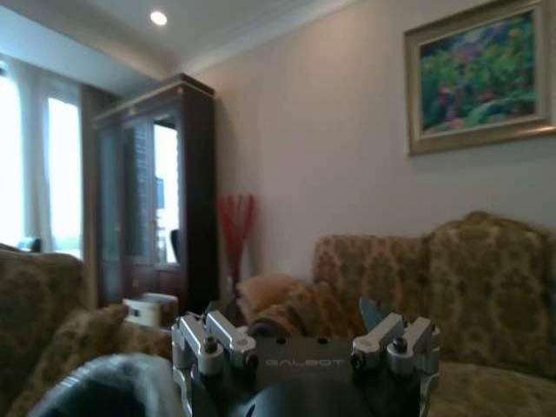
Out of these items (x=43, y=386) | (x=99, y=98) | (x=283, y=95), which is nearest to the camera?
(x=43, y=386)

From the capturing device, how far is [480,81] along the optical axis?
1833mm

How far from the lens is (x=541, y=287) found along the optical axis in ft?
4.704

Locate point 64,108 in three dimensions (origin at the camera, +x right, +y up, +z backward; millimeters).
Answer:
(-2480, 884, -3206)

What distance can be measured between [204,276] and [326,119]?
1.589 m

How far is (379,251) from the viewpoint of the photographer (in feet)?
6.087

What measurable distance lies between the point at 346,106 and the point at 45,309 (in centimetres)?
218.2

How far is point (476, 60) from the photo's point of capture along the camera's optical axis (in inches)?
72.47

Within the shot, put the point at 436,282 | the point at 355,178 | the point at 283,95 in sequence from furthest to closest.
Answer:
1. the point at 283,95
2. the point at 355,178
3. the point at 436,282

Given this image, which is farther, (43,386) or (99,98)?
(99,98)

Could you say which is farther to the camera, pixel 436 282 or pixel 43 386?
pixel 436 282

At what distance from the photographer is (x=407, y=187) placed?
2053 millimetres

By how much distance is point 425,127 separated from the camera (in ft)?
6.568

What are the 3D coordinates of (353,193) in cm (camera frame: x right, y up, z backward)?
(57.4, 10.9, -225.0)

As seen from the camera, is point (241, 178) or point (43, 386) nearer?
point (43, 386)

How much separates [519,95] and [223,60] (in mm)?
2474

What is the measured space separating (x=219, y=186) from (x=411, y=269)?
6.383 feet

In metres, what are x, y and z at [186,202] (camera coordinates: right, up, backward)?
(-0.870, 0.059, -2.589)

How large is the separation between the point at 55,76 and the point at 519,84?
4.281 meters

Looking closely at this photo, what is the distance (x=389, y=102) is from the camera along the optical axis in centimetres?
211.5

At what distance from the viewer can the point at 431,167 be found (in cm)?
198.1

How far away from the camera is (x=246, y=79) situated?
277.0cm

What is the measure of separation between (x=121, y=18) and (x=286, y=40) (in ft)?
5.108
